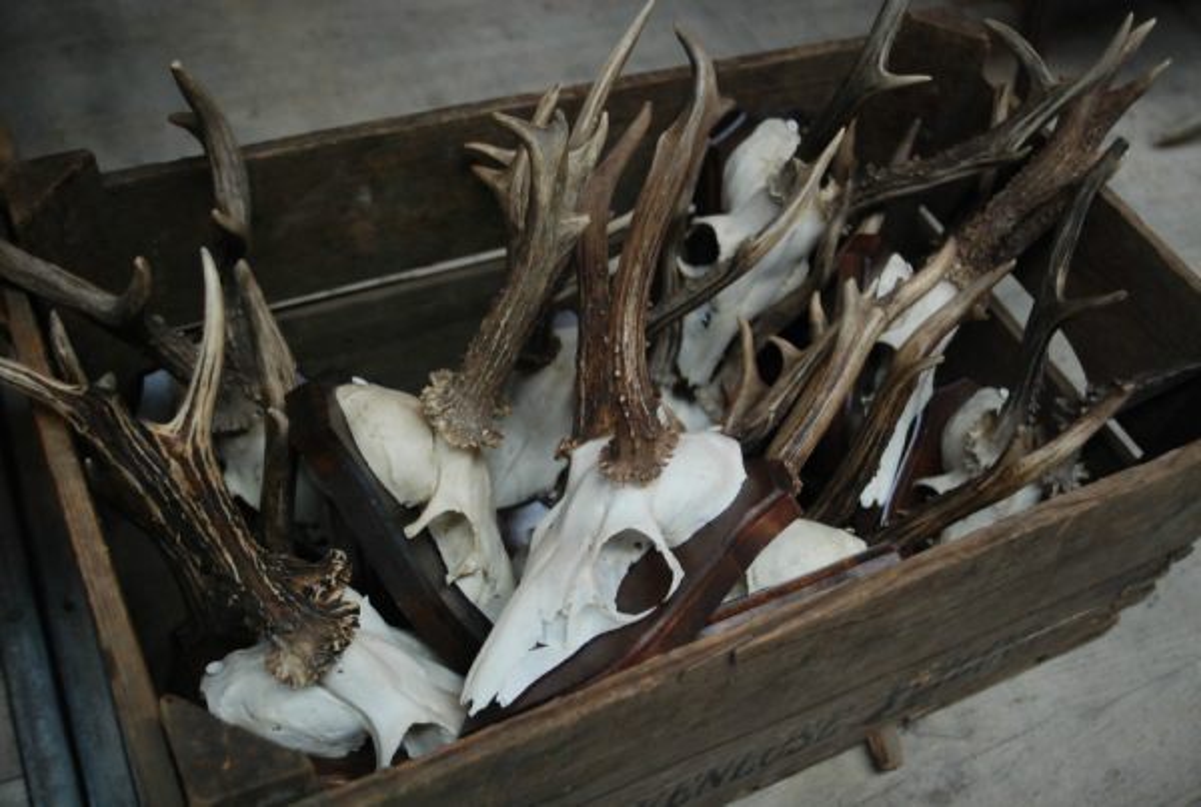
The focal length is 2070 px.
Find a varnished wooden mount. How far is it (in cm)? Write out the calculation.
Location: (685, 601)
Opposite edges: (469, 729), (785, 493)
Span in pixels = √((785 − 469)² + (729 − 493)²) = 394 px
Real span ≈ 17.1 cm
Distance from the camera = focal length × real span / span in pixels = 2070 × 17.1 / 394 = 89.8 cm
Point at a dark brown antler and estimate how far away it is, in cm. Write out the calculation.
Location: (637, 277)
Opposite edges: (621, 481), (693, 41)
Span in pixels = √((693 − 621)² + (481 − 41)²) = 446 px
Real span ≈ 20.6 cm
Distance from the camera = focal length × real span / span in pixels = 2070 × 20.6 / 446 = 95.6 cm
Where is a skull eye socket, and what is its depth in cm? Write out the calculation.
Location: (641, 573)
Opposite edges: (637, 531), (643, 611)
Span in pixels = √((643 − 637)² + (611 − 531)²) = 80 px
Real span ≈ 3.5 cm
Distance from the camera = focal length × real span / span in pixels = 2070 × 3.5 / 80 = 90.6 cm
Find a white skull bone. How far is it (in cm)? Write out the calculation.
Location: (599, 559)
Opposite edges: (463, 701), (719, 435)
Span in pixels = √((719 − 463)² + (701 − 435)²) = 369 px
Real span ≈ 16.0 cm
Distance from the camera = focal length × real span / span in pixels = 2070 × 16.0 / 369 = 89.8 cm
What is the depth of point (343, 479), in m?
0.913
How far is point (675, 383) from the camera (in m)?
1.080
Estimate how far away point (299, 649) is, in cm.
87.3
